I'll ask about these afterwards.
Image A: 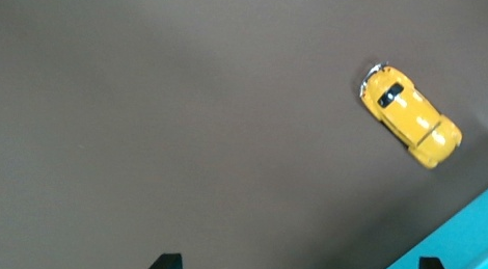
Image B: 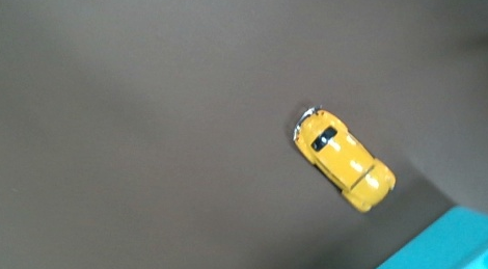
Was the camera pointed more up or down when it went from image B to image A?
down
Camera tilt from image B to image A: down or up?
down
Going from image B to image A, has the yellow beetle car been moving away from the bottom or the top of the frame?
the bottom
